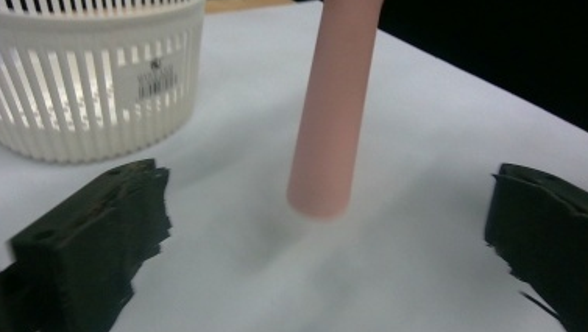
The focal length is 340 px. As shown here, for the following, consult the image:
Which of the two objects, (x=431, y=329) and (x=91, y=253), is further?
(x=431, y=329)

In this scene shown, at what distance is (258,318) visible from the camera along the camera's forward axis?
177 millimetres

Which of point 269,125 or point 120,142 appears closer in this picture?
point 120,142

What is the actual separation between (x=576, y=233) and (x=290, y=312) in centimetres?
14.6

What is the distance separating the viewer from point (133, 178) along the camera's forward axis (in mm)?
78

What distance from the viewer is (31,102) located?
0.620 feet

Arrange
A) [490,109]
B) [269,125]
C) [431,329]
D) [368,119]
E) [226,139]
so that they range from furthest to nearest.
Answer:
[490,109], [368,119], [269,125], [226,139], [431,329]

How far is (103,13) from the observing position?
269 millimetres

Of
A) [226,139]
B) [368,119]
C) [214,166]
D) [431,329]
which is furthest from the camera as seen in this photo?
[368,119]

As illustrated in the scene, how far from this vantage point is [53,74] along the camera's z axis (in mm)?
177

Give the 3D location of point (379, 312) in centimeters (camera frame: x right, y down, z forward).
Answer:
(4.9, 8.5, 19.6)

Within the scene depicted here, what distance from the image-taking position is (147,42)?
19.4 cm

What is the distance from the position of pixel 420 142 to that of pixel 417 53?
0.261 m

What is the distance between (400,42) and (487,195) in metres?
0.346

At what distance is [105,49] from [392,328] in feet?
0.718

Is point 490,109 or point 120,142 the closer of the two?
point 120,142

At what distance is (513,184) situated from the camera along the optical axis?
0.080 metres

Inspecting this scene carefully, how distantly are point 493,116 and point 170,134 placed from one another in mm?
389

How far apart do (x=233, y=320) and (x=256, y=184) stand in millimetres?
100

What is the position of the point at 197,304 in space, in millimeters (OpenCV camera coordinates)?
(-50, 72, 176)

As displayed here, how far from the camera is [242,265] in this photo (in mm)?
198

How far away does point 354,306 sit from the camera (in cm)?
19.5

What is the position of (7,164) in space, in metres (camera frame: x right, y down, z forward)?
(-0.183, -0.001, 0.212)
